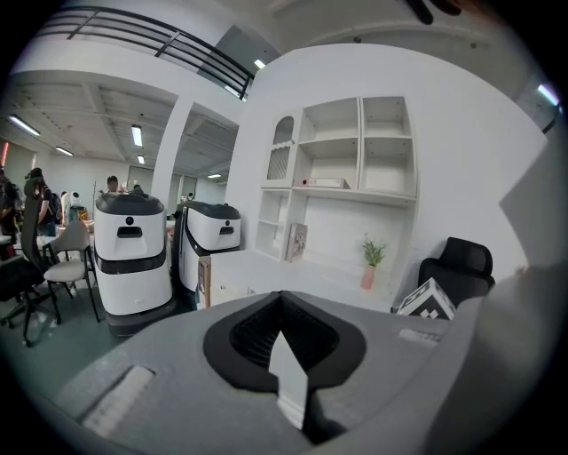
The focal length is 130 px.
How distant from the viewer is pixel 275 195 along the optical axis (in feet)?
3.784

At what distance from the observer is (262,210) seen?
106.4 centimetres

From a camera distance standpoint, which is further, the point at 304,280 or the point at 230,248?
the point at 230,248

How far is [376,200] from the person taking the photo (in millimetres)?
678

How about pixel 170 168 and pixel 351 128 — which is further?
pixel 170 168

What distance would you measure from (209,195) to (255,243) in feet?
19.467

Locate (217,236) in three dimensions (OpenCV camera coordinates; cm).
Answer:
(-59.3, 10.1, 116.2)

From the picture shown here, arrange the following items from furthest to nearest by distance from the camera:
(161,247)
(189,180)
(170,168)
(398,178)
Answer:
(189,180), (170,168), (161,247), (398,178)

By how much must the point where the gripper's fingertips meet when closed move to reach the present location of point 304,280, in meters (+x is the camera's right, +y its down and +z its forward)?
(0.116, 0.248, 0.595)

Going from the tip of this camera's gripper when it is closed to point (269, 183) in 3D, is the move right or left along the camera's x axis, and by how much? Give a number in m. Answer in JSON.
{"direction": "left", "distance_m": 0.106}

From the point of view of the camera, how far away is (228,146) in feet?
9.243

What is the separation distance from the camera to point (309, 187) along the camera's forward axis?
2.619 feet

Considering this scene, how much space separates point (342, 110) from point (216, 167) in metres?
4.806

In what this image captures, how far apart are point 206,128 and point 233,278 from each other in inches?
109.40

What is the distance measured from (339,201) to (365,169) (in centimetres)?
28.9

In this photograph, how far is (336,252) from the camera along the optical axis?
3.049 feet

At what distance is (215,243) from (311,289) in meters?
0.933

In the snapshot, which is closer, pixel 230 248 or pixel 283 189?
pixel 283 189

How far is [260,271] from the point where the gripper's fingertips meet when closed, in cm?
67.9

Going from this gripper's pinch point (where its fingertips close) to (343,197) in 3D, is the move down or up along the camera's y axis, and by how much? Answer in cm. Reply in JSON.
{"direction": "up", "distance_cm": 24.0}

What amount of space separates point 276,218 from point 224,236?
53.6 centimetres

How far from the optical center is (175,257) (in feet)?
3.957

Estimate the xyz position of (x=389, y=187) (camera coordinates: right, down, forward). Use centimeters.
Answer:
(68.6, -25.0, 71.2)

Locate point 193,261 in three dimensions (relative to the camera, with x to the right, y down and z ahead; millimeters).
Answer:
(-810, 326, 1065)

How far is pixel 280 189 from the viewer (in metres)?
0.933

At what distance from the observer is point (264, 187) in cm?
101.6

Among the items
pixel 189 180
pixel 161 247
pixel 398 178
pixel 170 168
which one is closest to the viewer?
pixel 398 178
